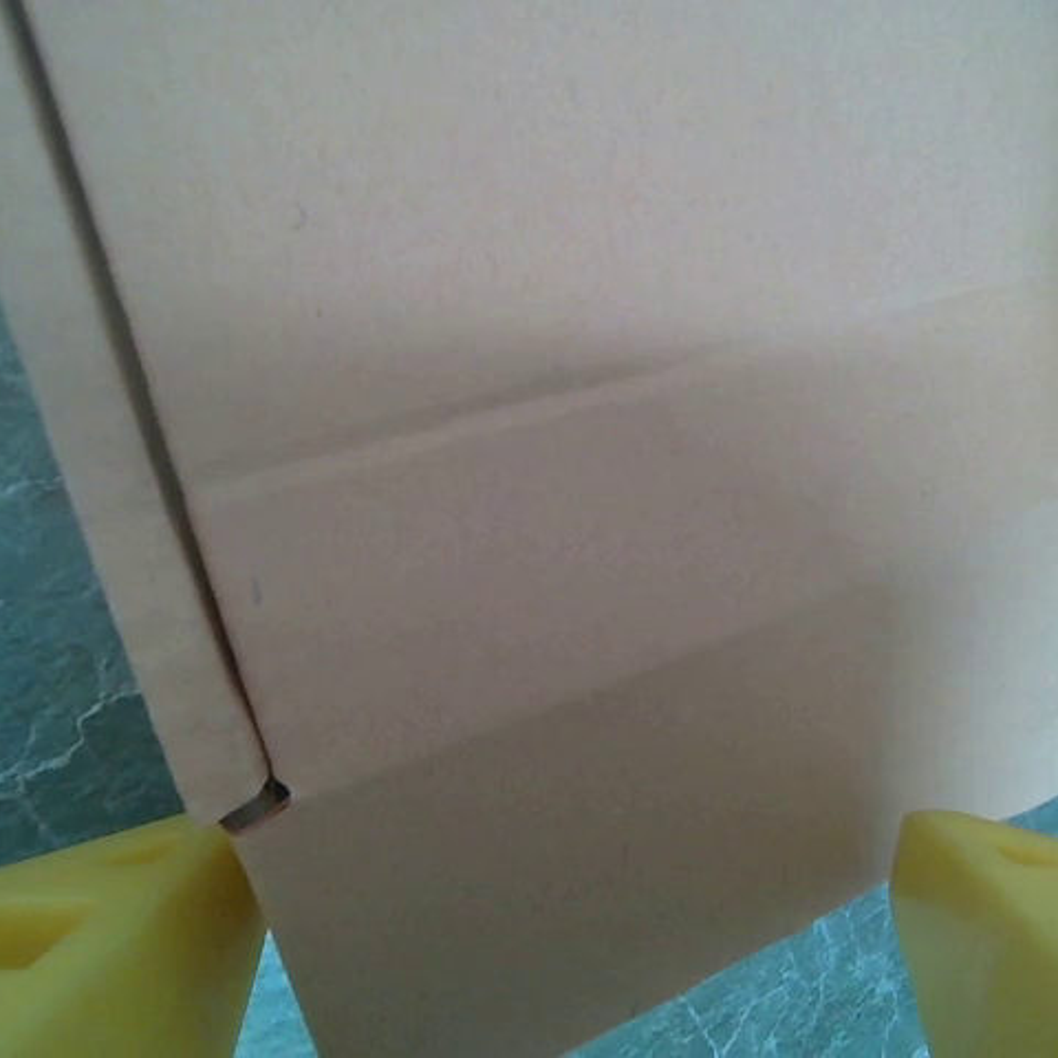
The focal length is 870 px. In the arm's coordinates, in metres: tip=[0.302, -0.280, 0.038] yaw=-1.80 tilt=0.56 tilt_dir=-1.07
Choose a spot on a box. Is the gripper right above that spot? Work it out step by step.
Box: pixel (649, 446)
Where the gripper would land: (582, 851)
Offset right in the image ≈ 0.003 m
Offset up in the image ≈ 0.044 m
Image right, in the arm's axes = (cos(yaw), sin(yaw)) = (cos(-1.80), sin(-1.80)) = (-0.227, -0.974)
Image up, in the arm's axes = (-sin(yaw), cos(yaw)) = (0.974, -0.227)
Move = offset right × image right + offset up × image up = 0.003 × (-0.227, -0.974) + 0.044 × (0.974, -0.227) = (0.042, -0.013) m
Goal = tip + move = (0.302, -0.280) + (0.042, -0.013) = (0.344, -0.293) m
Distance to move = √(0.042² + (-0.013)²) = 0.044 m
Lined up (within 0.02 m)? 0.044 ≥ 0.02, so no
